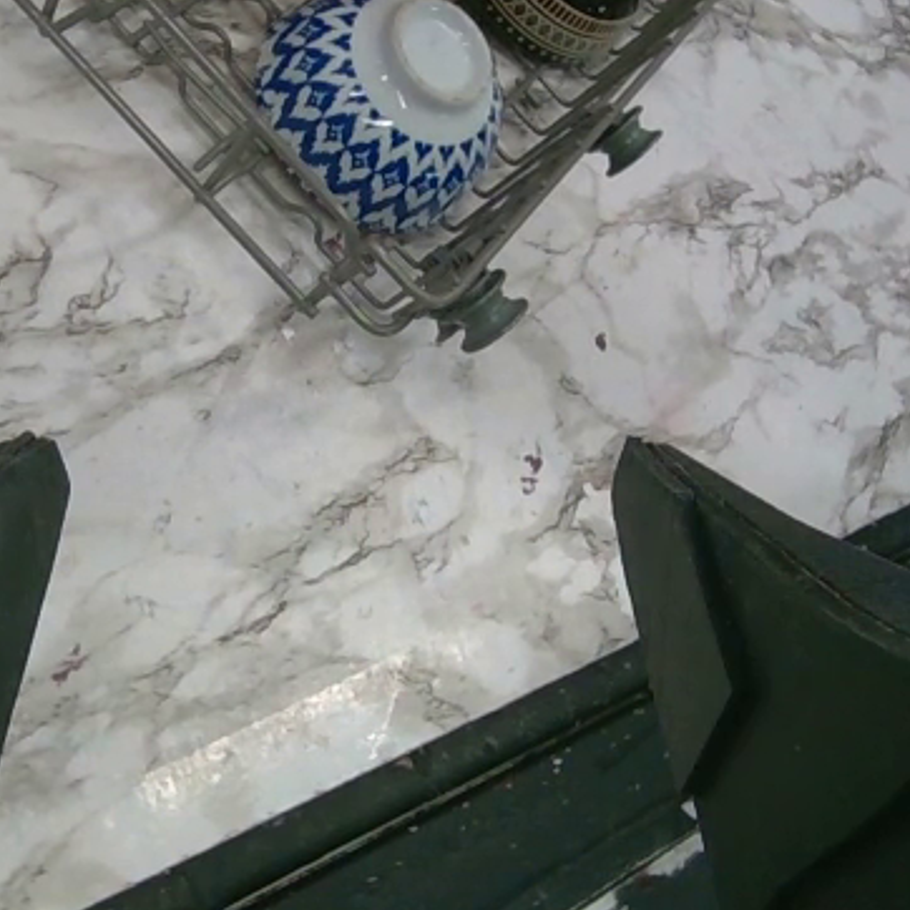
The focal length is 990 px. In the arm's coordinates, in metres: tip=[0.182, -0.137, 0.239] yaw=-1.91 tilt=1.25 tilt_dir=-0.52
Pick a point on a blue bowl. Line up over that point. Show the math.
Blue bowl: pixel (375, 79)
Spot straight below the gripper: (45, 586)
Gap right in the image ≈ 0.094 m
Gap up in the image ≈ 0.196 m
Image right, in the arm's axes = (cos(yaw), sin(yaw)) = (cos(-1.91), sin(-1.91)) = (-0.333, -0.943)
Image up, in the arm's axes = (-sin(yaw), cos(yaw)) = (0.943, -0.333)
Move = gap right × image right + gap up × image up = 0.094 × (-0.333, -0.943) + 0.196 × (0.943, -0.333) = (0.154, -0.154) m
Goal = tip + move = (0.182, -0.137) + (0.154, -0.154) = (0.336, -0.291) m
Distance to move = √(0.154² + (-0.154)²) = 0.218 m
Lined up already (within 0.02 m)? 0.218 ≥ 0.02, so no
